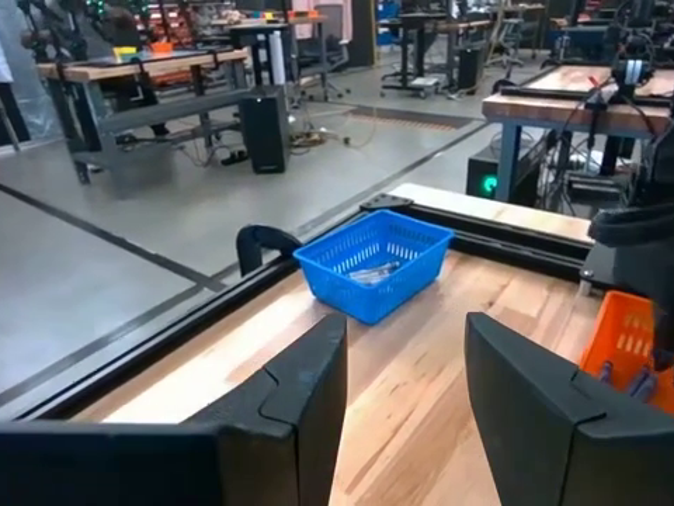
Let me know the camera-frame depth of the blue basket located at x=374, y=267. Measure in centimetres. 56.5 centimetres.
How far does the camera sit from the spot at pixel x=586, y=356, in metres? 0.343 metres.
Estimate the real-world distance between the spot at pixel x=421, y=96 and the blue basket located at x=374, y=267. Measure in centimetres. 547.1 centimetres.
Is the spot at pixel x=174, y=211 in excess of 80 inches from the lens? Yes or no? Yes.
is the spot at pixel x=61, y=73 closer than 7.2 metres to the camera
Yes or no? Yes.
